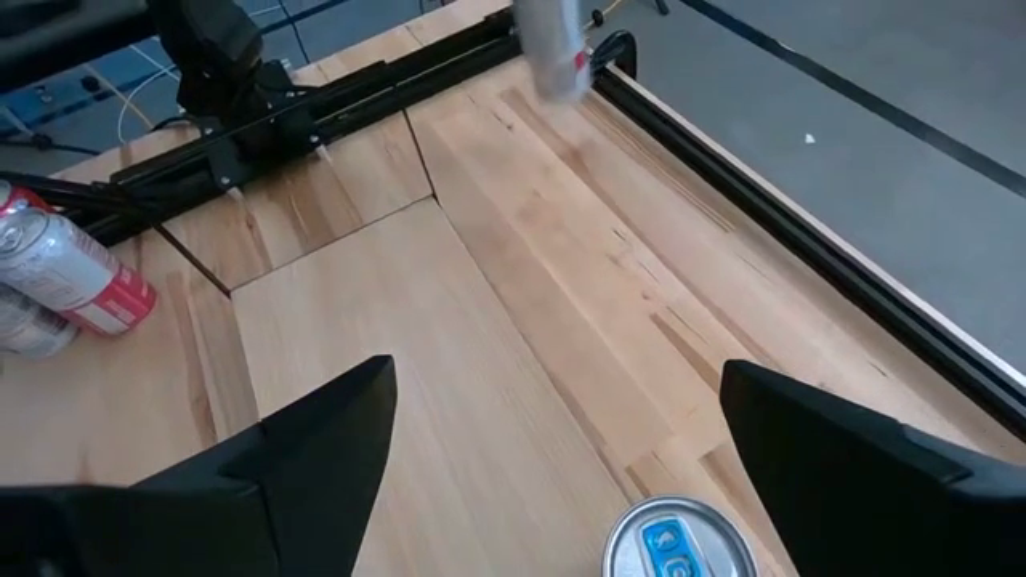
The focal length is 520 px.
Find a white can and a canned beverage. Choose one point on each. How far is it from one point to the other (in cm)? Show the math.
White can: at (550, 32), depth ≈ 44.6 cm
Canned beverage: at (58, 265), depth ≈ 42.0 cm
Difference across the image ≈ 45.1 cm
Depth difference = 44.6 - 42.0 = 2.6 cm
Distance = √(difference across the image² + depth difference²) = √(45.1² + 2.6²) = 45.2 cm
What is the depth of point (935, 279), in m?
1.362
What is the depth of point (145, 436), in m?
0.432
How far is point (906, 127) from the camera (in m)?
1.680
